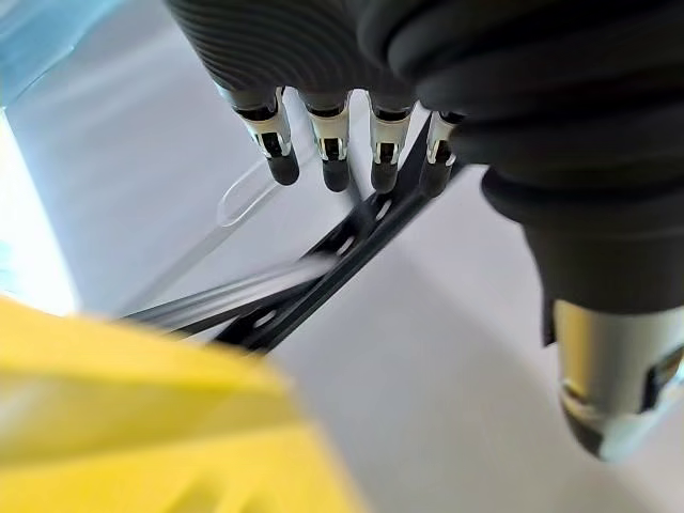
Question: The spot at pixel (x=599, y=164) or the spot at pixel (x=45, y=404): which one is nearer the camera? Answer in JSON.
Answer: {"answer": "spot at pixel (x=599, y=164)"}

Question: Estimate the distance between the camera and the spot at pixel (x=166, y=488). Use cm. Answer in JSON.
Answer: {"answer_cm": 13.2}

Question: how far apart the spot at pixel (x=466, y=44) and the spot at pixel (x=166, y=488)
Use cm. Answer in JSON.
Answer: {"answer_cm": 17.0}

